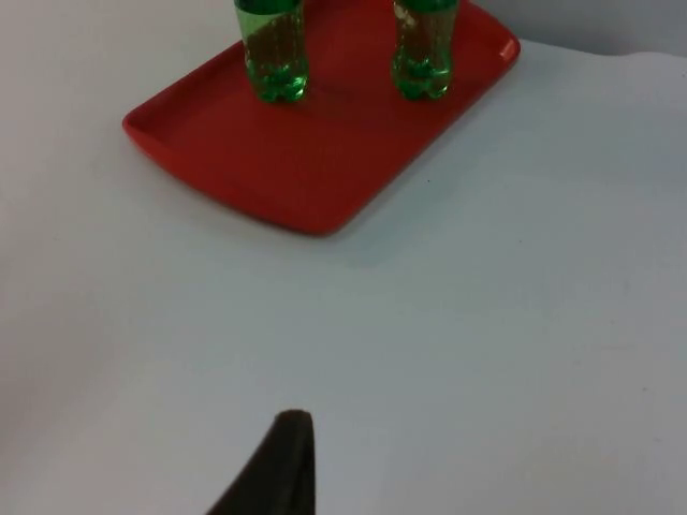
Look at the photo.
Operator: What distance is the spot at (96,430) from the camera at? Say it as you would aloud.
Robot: Forty-three centimetres.
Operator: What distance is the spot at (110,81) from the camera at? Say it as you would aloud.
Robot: Seventy centimetres.
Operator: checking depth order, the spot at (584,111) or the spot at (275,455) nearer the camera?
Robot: The spot at (275,455).
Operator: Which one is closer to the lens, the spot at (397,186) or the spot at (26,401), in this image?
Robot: The spot at (26,401).
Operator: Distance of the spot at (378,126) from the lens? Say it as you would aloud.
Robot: Sixty-three centimetres.
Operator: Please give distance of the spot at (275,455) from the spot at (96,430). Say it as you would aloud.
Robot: Thirty-eight centimetres.
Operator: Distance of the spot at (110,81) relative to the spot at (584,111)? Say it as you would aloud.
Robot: Forty-nine centimetres.
